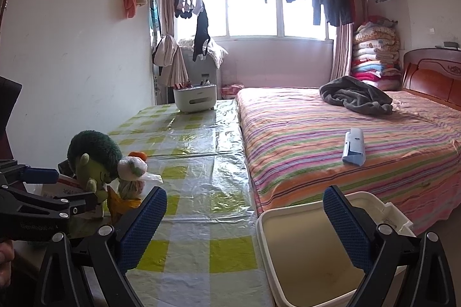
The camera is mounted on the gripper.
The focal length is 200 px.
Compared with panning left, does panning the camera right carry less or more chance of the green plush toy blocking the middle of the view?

Less.

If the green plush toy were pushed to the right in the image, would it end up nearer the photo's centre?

Yes.

